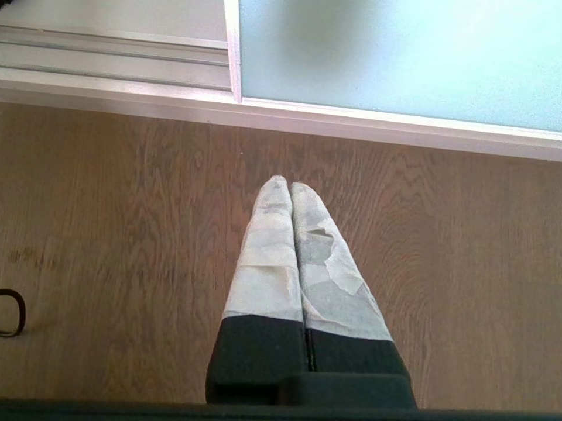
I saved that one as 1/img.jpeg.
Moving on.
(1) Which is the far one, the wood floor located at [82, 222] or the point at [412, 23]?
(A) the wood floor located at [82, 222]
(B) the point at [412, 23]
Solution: A
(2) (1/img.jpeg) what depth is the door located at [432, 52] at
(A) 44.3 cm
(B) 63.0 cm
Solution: A
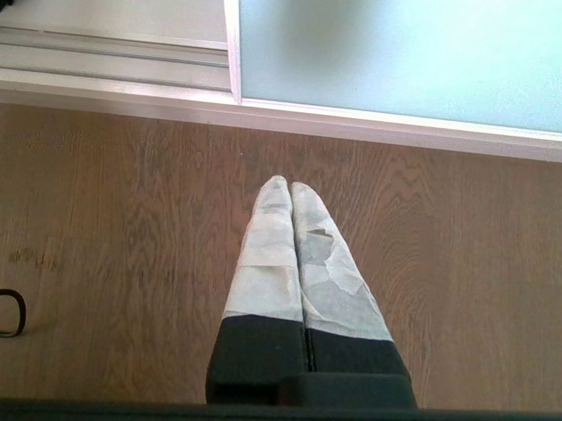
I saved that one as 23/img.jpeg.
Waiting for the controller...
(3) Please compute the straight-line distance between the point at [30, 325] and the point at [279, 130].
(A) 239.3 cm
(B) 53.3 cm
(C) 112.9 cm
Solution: B
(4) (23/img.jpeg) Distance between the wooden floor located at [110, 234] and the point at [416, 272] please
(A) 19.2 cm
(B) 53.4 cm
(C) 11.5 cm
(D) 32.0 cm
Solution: B
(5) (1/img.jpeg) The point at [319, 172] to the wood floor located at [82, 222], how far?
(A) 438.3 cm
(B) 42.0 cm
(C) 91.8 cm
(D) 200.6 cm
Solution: B
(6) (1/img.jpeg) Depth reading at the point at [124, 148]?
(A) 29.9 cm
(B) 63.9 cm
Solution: B
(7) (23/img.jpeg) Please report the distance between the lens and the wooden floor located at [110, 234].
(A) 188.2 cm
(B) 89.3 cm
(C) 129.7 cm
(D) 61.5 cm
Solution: D
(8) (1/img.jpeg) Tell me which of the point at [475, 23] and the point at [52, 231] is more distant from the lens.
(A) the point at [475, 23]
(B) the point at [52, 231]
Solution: B
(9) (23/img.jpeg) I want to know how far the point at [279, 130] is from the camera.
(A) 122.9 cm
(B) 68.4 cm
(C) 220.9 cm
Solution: B
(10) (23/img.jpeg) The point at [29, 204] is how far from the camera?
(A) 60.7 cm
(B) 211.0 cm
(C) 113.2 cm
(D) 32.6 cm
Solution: A
